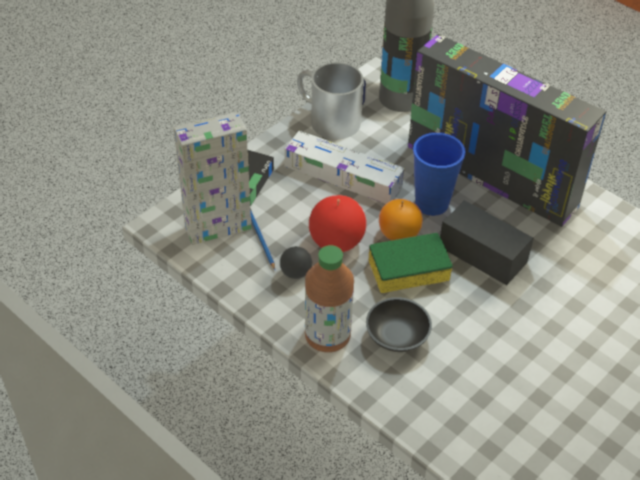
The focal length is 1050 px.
Input: What's the range from the camera to the mug at x=332, y=107 (m)? Number only.
Output: 1.63
Input: I'm wondering how far the mug at x=332, y=107 is from the ball at x=295, y=262. Answer in m. Number only.
Output: 0.31
Input: What is the direct line distance between the cup at x=436, y=178 and the box at x=344, y=167 (m)? Number only.
Output: 0.15
Input: Estimate the distance from the camera to the box at x=344, y=167. Answer in m. Number only.
Output: 1.58
